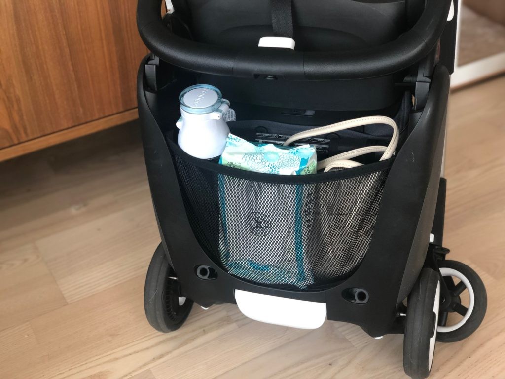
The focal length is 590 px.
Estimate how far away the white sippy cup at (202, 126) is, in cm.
74.7
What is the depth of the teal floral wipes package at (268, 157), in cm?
73.4
